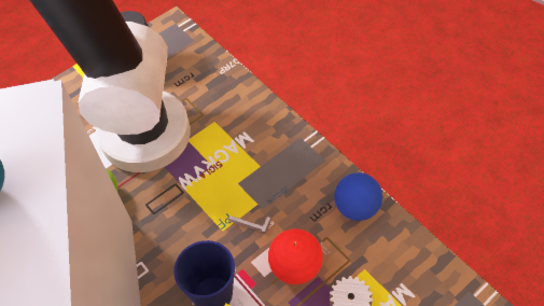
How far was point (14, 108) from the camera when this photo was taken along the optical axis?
603mm

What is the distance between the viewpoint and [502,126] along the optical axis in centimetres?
182.4

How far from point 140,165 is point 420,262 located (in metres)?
0.421

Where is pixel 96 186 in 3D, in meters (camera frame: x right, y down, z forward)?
(-0.194, 0.037, 0.683)

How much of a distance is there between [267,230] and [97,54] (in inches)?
12.90

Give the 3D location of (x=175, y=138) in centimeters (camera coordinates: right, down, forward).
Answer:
(-14.4, -2.2, 91.2)

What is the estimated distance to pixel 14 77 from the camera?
6.572 feet

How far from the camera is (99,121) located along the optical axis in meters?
0.831

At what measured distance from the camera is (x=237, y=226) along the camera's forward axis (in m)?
0.867

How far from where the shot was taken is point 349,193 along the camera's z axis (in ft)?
2.688

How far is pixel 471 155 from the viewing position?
1.771 metres

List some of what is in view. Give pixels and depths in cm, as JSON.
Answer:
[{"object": "ball", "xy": [358, 196], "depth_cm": 81.5}, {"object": "cup", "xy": [206, 275], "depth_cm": 81.6}, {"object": "gear", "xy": [350, 305], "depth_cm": 78.0}]

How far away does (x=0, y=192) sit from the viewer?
551 millimetres
